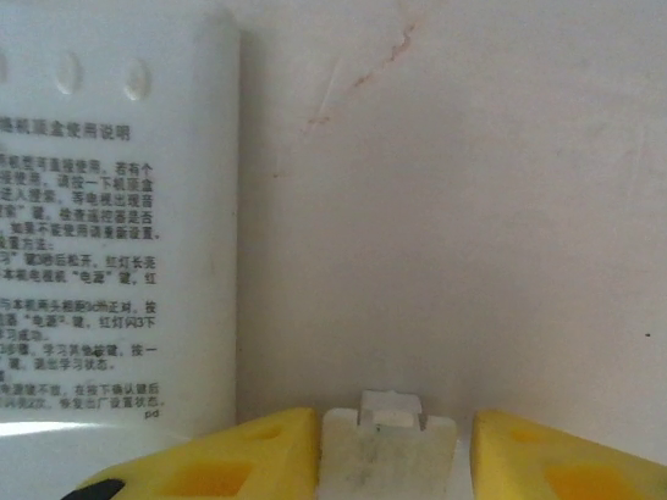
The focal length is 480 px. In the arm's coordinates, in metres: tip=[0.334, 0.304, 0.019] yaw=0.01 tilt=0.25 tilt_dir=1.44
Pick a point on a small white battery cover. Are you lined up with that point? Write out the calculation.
Small white battery cover: pixel (389, 475)
Spot straight below the gripper: (395, 432)
Error right in the image ~ -0.001 m
Error up in the image ~ -0.004 m
Image right, in the arm's axes = (cos(yaw), sin(yaw)) = (cos(0.01), sin(0.01)) = (1.000, 0.010)
Image up, in the arm's axes = (-sin(yaw), cos(yaw)) = (-0.010, 1.000)
Move = error right * image right + error up * image up = -0.001 * (1.000, 0.010) + (-0.004) * (-0.010, 1.000) = (-0.001, -0.004) m
Goal = tip + move = (0.334, 0.304) + (-0.001, -0.004) = (0.333, 0.300) m
Distance to move = sqrt((-0.001)**2 + (-0.004)**2) = 0.004 m
Lined up (within 0.02 m)? 0.004 < 0.02, so yes
